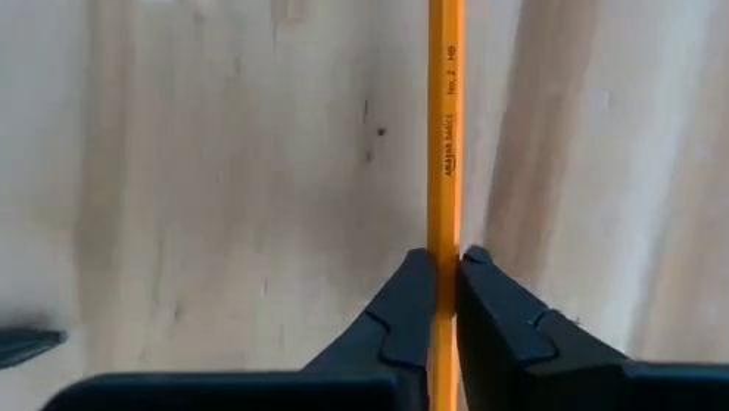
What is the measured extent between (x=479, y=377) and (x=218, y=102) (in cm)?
8.0

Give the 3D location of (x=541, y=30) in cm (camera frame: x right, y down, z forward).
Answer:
(4.0, -3.9, 10.3)

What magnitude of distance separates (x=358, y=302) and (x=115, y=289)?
2.30 inches

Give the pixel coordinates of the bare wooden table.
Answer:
(212, 145)

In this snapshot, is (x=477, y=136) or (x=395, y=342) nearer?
(x=395, y=342)

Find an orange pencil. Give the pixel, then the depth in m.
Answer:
(444, 115), 0.092 m

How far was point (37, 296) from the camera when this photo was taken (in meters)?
0.12

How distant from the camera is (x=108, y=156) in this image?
113 millimetres

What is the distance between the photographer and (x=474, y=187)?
0.11 metres

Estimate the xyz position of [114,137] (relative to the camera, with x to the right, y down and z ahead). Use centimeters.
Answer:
(-5.7, -1.5, 11.2)

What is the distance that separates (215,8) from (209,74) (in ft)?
0.05

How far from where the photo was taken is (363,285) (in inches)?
4.60

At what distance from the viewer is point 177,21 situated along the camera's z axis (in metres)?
0.11

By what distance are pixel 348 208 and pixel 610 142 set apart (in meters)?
0.06

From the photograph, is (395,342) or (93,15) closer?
(395,342)

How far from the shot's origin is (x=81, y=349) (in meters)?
0.12

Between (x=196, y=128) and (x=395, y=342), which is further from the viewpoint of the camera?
(x=196, y=128)

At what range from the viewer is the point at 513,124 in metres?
0.11

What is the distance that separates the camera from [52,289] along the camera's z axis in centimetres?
12.0
